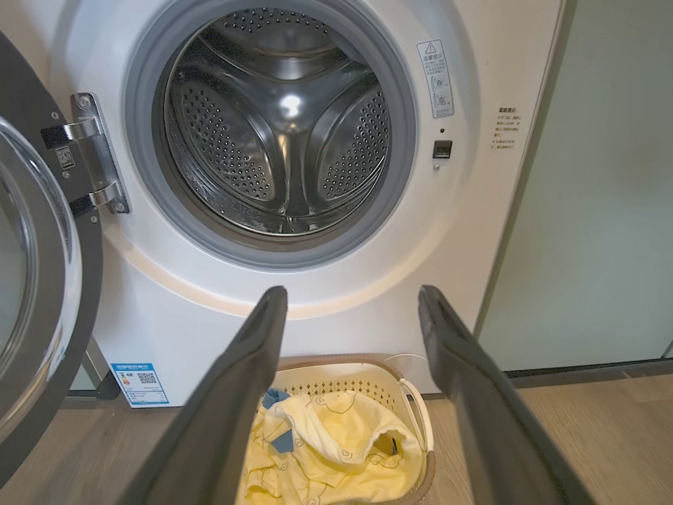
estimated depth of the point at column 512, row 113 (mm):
355
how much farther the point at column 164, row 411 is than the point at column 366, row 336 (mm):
118
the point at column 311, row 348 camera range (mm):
549
